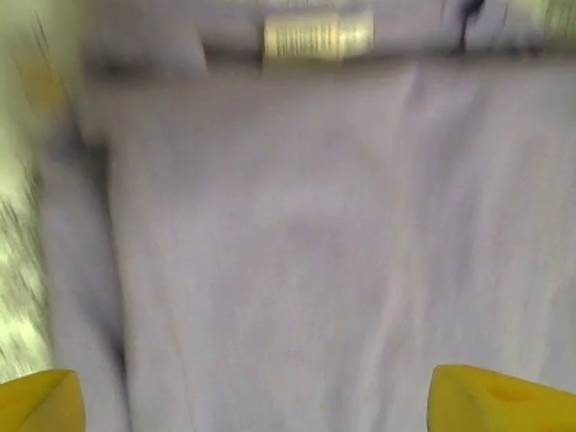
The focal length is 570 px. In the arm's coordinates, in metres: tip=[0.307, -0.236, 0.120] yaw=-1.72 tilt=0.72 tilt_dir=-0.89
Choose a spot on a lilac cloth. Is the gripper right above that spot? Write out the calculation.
Lilac cloth: pixel (288, 243)
Where the gripper would land: (88, 306)
Gap right in the image ≈ 0.064 m
Gap up in the image ≈ 0.019 m
Image right, in the arm's axes = (cos(yaw), sin(yaw)) = (cos(-1.72), sin(-1.72)) = (-0.149, -0.989)
Image up, in the arm's axes = (-sin(yaw), cos(yaw)) = (0.989, -0.149)
Move = gap right × image right + gap up × image up = 0.064 × (-0.149, -0.989) + 0.019 × (0.989, -0.149) = (0.009, -0.066) m
Target = tip + move = (0.307, -0.236) + (0.009, -0.066) = (0.316, -0.302) m
Length of the move = √(0.009² + (-0.066)²) = 0.067 m
Lined up (within 0.02 m)? 0.067 ≥ 0.02, so no
